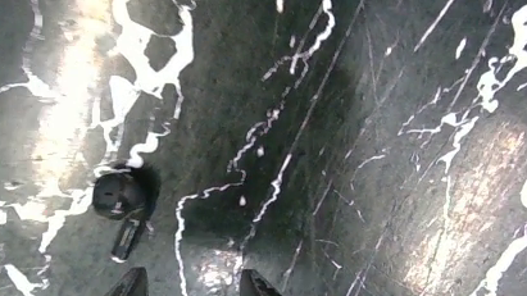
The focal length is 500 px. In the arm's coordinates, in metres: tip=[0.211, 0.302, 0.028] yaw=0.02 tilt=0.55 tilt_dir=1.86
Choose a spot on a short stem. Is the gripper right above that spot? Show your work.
Short stem: at (126, 240)
Going straight down, the gripper lands at: (200, 252)
Offset right in the picture ≈ -0.025 m
Offset up in the picture ≈ 0.004 m
Picture right, in the arm's axes = (cos(yaw), sin(yaw)) = (cos(0.02), sin(0.02)) = (1.000, 0.020)
Picture up, in the arm's axes = (-sin(yaw), cos(yaw)) = (-0.020, 1.000)
Move = offset right × picture right + offset up × picture up = -0.025 × (1.000, 0.020) + 0.004 × (-0.020, 1.000) = (-0.025, 0.004) m
Target = tip + move = (0.211, 0.302) + (-0.025, 0.004) = (0.186, 0.306) m
Length of the move = √((-0.025)² + 0.004²) = 0.025 m
Lined up (within 0.02 m)? 0.025 ≥ 0.02, so no
